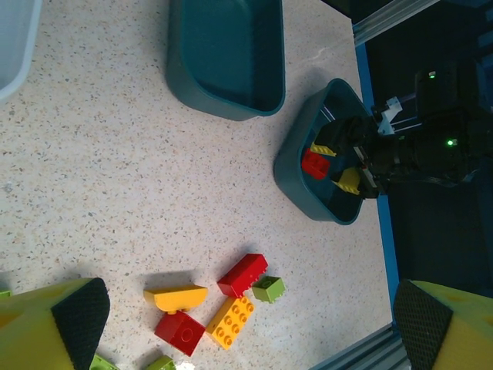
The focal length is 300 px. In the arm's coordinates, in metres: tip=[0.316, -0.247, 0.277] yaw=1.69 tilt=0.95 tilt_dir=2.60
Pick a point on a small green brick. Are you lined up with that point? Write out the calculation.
Small green brick: pixel (269, 288)
Spot straight below the gripper: (76, 264)
Error right in the image ≈ 0.228 m
Error up in the image ≈ -0.032 m
Image right, in the arm's axes = (cos(yaw), sin(yaw)) = (cos(1.69), sin(1.69)) = (-0.119, 0.993)
Image up, in the arm's axes = (-sin(yaw), cos(yaw)) = (-0.993, -0.119)
Move = error right · image right + error up · image up = 0.228 · (-0.119, 0.993) + (-0.032) · (-0.993, -0.119) = (0.005, 0.230) m
Target = tip + move = (0.316, -0.247) + (0.005, 0.230) = (0.321, -0.017) m
Distance to move = √(0.005² + 0.230²) = 0.230 m
Lined up (within 0.02 m)? 0.230 ≥ 0.02, so no
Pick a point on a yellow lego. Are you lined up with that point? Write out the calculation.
Yellow lego: pixel (232, 316)
Spot straight below the gripper: (76, 264)
Error right in the image ≈ 0.176 m
Error up in the image ≈ -0.063 m
Image right, in the arm's axes = (cos(yaw), sin(yaw)) = (cos(1.69), sin(1.69)) = (-0.119, 0.993)
Image up, in the arm's axes = (-sin(yaw), cos(yaw)) = (-0.993, -0.119)
Move = error right · image right + error up · image up = 0.176 · (-0.119, 0.993) + (-0.063) · (-0.993, -0.119) = (0.042, 0.182) m
Target = tip + move = (0.316, -0.247) + (0.042, 0.182) = (0.358, -0.065) m
Distance to move = √(0.042² + 0.182²) = 0.187 m
Lined up (within 0.02 m)? 0.187 ≥ 0.02, so no
